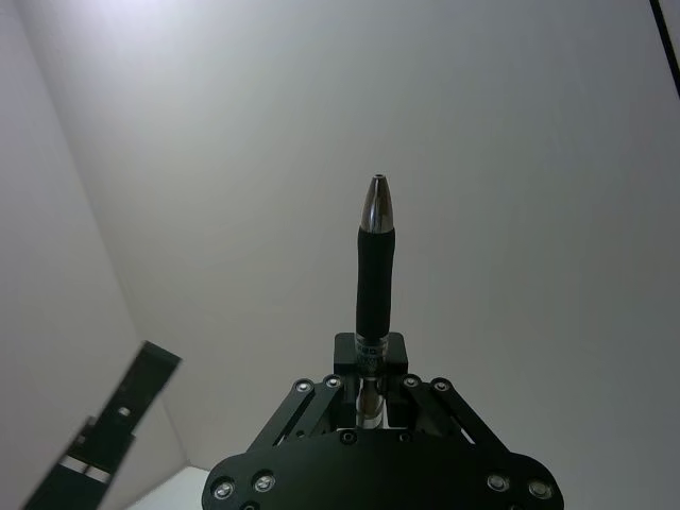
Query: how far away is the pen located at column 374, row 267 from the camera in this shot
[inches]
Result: 5.5 in
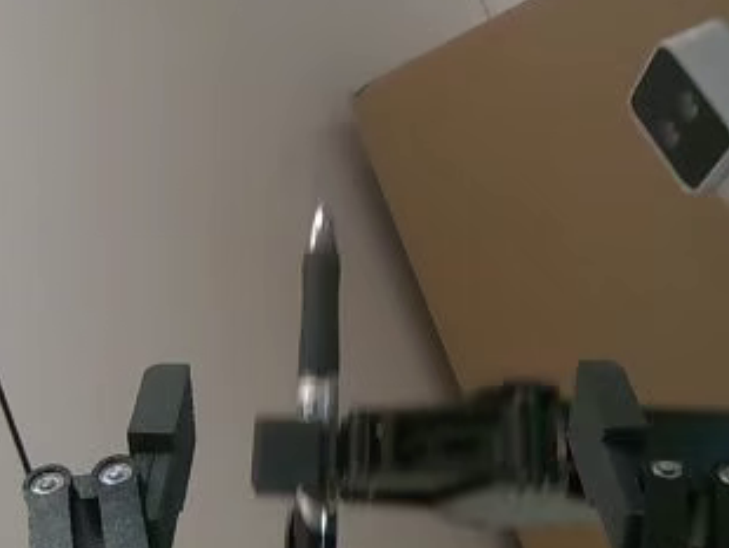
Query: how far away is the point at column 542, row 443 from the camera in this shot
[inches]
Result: 8.8 in
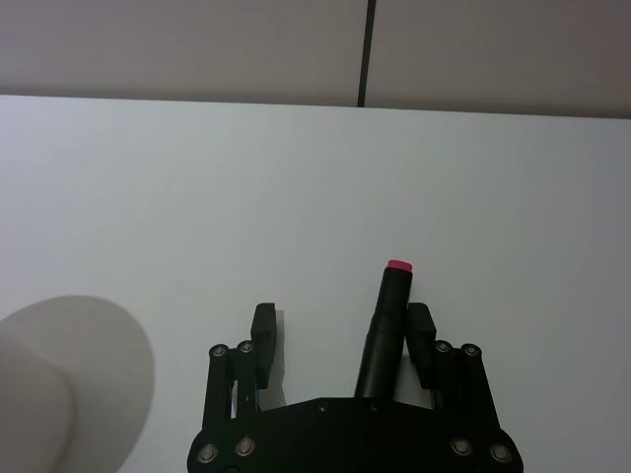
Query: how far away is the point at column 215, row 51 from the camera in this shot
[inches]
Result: 9.5 in
